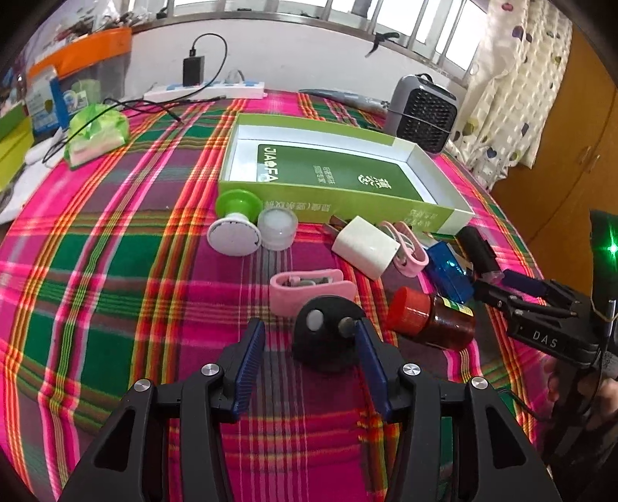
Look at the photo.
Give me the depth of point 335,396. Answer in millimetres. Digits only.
111
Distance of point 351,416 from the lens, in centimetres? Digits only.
10.5
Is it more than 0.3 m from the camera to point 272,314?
No.
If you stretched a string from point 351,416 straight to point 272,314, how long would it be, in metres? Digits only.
0.072
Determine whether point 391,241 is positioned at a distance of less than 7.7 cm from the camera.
No.
